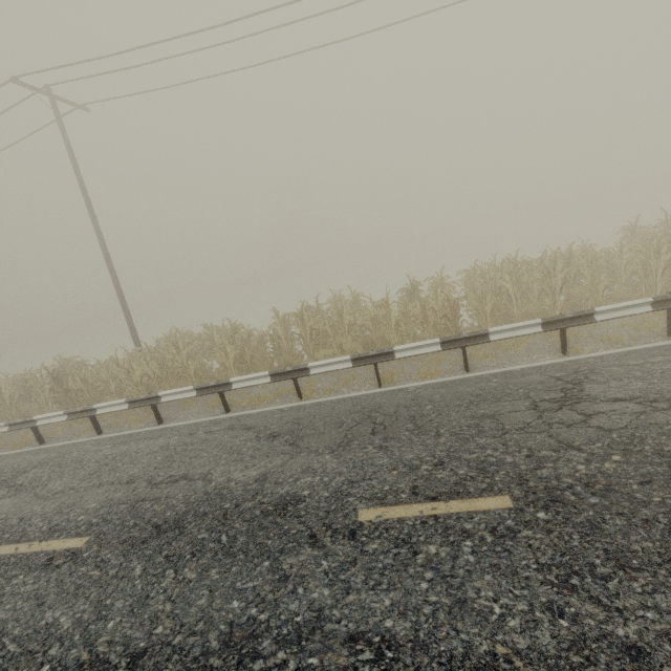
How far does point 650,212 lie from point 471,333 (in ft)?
104

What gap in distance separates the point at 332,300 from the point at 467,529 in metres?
10.9

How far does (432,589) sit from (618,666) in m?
1.32

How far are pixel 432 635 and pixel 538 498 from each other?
6.14 ft

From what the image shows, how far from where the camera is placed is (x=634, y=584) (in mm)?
2756

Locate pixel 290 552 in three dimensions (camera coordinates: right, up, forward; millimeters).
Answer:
(-514, -2498, 3871)

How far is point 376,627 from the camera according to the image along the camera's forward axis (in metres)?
2.92

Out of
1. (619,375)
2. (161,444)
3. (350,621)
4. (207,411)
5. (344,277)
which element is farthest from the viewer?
(344,277)

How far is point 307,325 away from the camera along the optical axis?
10.8 meters

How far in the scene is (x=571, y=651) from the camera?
97.0 inches

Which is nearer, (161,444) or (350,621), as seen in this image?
(350,621)

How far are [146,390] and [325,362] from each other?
6876mm

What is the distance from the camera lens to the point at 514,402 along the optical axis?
5688 millimetres

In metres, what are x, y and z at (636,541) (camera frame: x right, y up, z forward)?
(2.75, -1.88, 3.06)

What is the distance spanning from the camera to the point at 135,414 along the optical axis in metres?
10.5

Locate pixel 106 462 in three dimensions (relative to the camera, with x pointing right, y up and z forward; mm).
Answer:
(-4966, -2762, 7273)

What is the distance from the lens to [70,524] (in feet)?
17.7

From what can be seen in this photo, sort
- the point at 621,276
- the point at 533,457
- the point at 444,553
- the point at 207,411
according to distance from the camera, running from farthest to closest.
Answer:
the point at 621,276, the point at 207,411, the point at 533,457, the point at 444,553

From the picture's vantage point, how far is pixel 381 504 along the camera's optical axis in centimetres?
420

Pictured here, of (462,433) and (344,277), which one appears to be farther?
(344,277)

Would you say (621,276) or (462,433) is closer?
(462,433)
